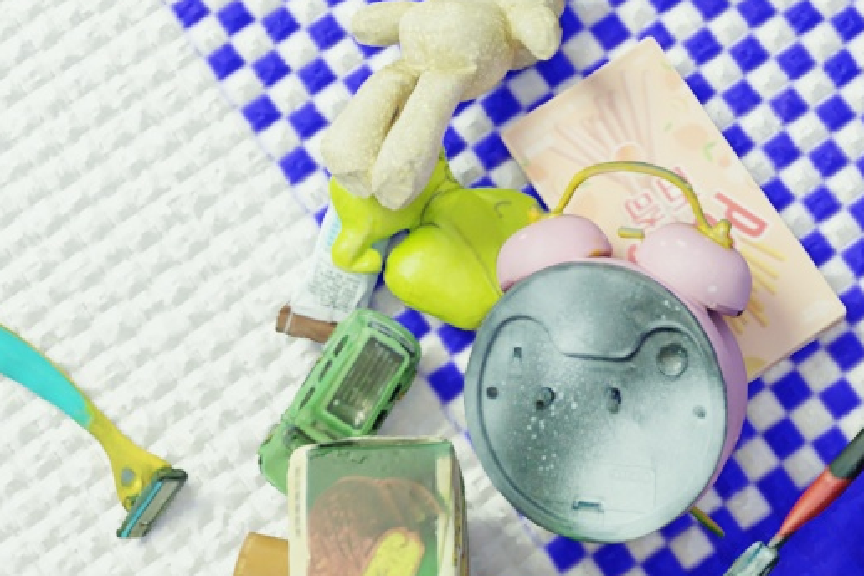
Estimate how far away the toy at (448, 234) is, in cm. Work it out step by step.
Endpoints: (330, 181), (496, 264)
Actual span ≈ 8.3 cm
Apparent span = √((496 - 330)² + (264 - 181)²) = 186 px
Focal length ≈ 1540 px
Depth = focal length × actual span / apparent span = 1540 × 8.3 / 186 = 68.7 cm
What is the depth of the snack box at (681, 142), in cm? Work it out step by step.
Endpoints: (572, 85), (776, 365)
Actual span ≈ 15.7 cm
Apparent span = √((776 - 572)² + (365 - 85)²) = 346 px
Depth = focal length × actual span / apparent span = 1540 × 15.7 / 346 = 69.9 cm
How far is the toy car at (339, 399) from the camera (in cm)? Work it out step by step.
Endpoints: (398, 323), (274, 487)
Actual span ≈ 9.0 cm
Apparent span = √((398 - 274)² + (487 - 323)²) = 206 px
Depth = focal length × actual span / apparent span = 1540 × 9.0 / 206 = 67.3 cm
